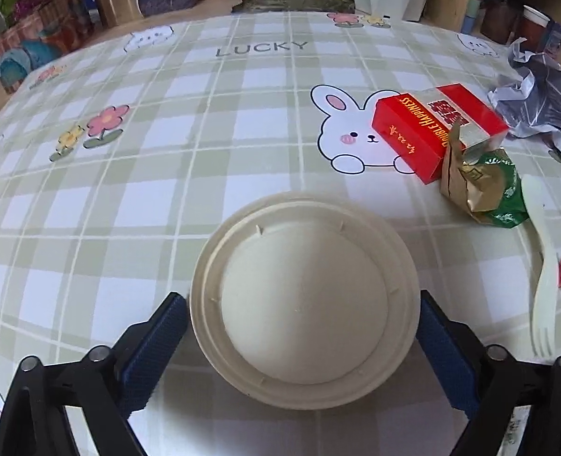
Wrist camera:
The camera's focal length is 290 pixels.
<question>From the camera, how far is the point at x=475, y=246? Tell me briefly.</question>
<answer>About 0.130 m.</answer>
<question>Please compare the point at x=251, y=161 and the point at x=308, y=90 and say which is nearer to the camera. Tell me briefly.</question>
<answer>Should be the point at x=251, y=161.</answer>
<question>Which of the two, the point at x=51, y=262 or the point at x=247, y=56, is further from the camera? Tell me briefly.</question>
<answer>The point at x=247, y=56.</answer>
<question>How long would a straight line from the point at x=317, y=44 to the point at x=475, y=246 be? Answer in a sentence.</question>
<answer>That's roughly 0.238 m.</answer>
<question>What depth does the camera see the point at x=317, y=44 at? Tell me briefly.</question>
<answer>0.246 m or so.</answer>
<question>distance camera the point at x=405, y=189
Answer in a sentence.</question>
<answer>The camera is 0.150 m from the point at x=405, y=189.</answer>
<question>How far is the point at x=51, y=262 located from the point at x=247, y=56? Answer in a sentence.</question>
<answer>They're about 0.235 m apart.</answer>
